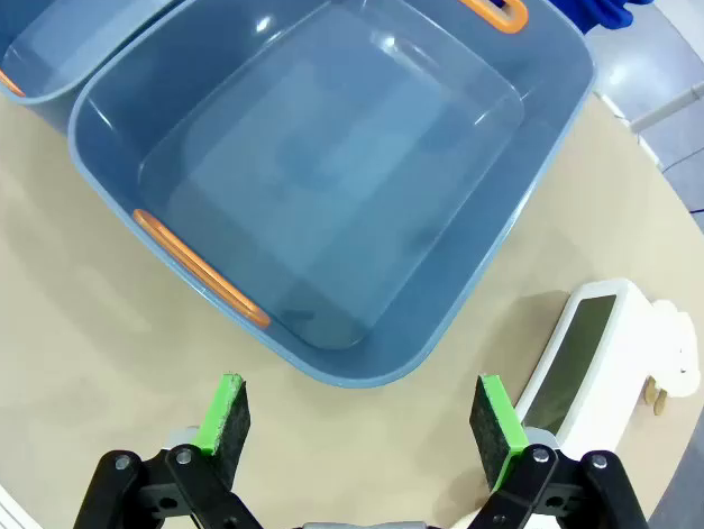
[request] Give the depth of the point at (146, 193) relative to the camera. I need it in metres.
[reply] 0.237 meters
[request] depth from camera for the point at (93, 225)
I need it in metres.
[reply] 0.234 meters
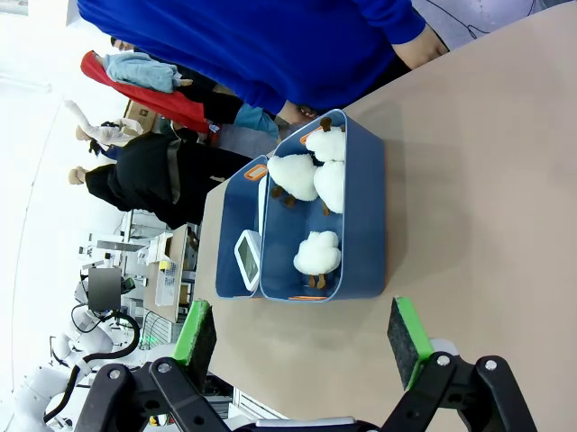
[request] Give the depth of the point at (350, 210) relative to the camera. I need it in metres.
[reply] 0.404 meters
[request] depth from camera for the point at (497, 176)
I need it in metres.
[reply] 0.328 meters
